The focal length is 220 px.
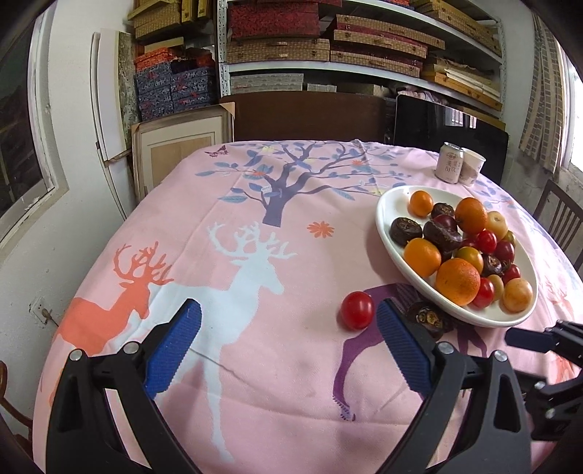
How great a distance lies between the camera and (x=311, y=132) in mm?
1101

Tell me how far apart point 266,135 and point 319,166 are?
0.788 m

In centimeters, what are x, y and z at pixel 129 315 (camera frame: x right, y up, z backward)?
(-15.1, -7.2, -16.6)

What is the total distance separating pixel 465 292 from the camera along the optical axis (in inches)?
5.73

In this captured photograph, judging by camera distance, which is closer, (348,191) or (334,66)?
(348,191)

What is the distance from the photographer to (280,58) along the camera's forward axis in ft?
2.847

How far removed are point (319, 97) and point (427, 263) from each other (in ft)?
3.692

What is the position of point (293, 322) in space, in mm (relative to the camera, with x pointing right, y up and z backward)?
(4, -68, -177)

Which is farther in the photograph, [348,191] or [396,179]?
[396,179]

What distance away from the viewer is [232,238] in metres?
0.254

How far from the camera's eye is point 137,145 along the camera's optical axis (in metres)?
1.029

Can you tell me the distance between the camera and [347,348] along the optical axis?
15.9 cm

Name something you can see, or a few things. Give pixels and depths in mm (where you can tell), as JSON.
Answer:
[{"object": "loose red tomato", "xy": [357, 310], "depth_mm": 162}, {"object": "drink can", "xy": [450, 162], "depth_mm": 402}, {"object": "paper cup", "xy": [472, 166], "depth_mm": 388}, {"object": "chair", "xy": [561, 211]}, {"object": "dark water chestnut", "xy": [426, 317]}, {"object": "white plate", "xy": [383, 218], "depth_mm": 238}]

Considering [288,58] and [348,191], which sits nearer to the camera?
[348,191]

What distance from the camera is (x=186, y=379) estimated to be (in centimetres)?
12.8

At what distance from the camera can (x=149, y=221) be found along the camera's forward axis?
0.283 metres

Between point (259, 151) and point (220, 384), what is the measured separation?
50.3cm

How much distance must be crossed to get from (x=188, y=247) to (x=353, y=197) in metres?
0.259
